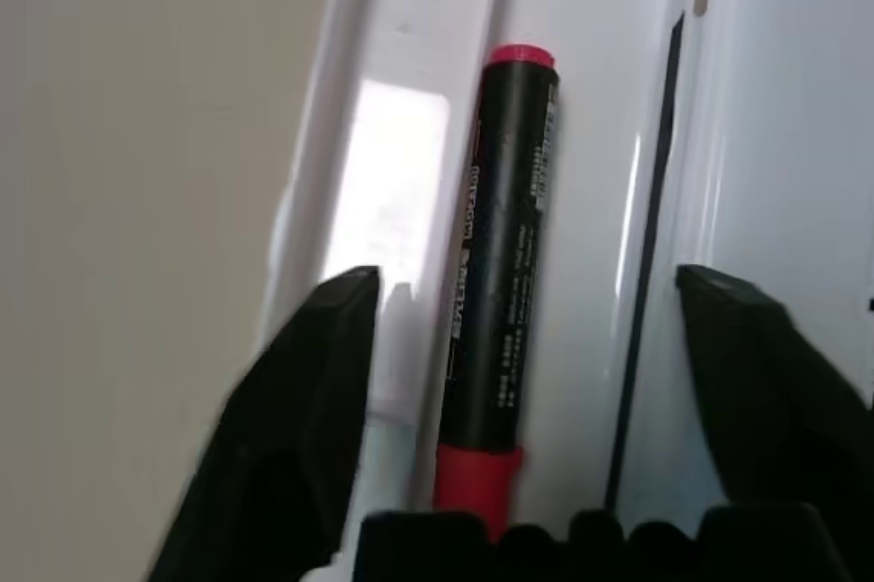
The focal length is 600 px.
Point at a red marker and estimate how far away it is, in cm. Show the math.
Location: (501, 301)
Edges: (457, 285), (534, 294)
Size in pixels = √((534 - 457)² + (294 - 285)²) = 78 px
True size ≈ 1.8 cm
Distance from the camera = focal length · true size / size in pixels = 600 · 1.8 / 78 = 13.8 cm
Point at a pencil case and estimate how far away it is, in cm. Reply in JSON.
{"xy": [596, 86], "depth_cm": 15.3}
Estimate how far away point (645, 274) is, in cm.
14.7
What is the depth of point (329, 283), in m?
0.11
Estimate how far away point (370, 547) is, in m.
0.07
